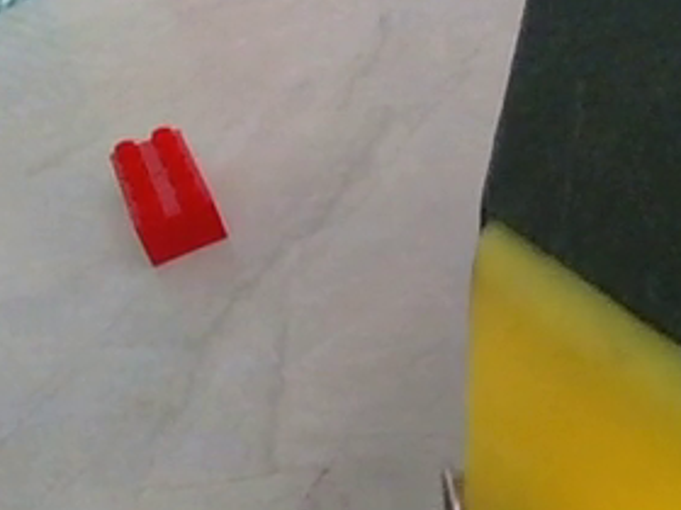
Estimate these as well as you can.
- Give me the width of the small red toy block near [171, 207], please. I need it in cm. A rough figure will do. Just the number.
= 3
